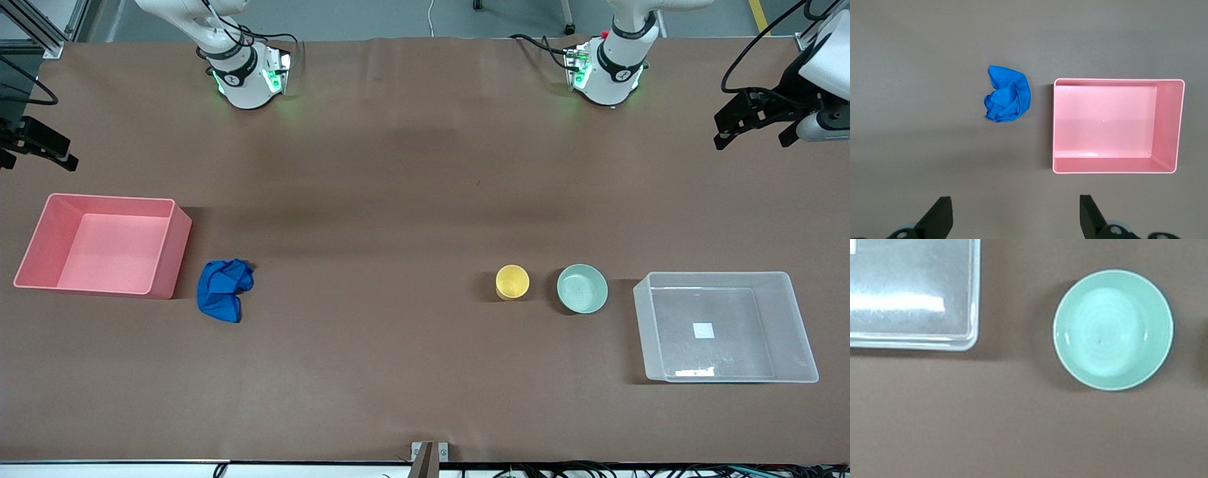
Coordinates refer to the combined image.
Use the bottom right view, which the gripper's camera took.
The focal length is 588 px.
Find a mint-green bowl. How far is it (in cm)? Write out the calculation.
Location: (1115, 330)
Edge pixels: (1053, 330), (1174, 330)
Size in pixels = 1174 - 1053 = 121 px
Actual size ≈ 12.4 cm
Distance from the camera = focal length · actual size / size in pixels = 588 · 12.4 / 121 = 60.3 cm
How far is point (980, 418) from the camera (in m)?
0.649
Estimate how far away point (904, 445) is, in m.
0.655
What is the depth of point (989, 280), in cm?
63.1
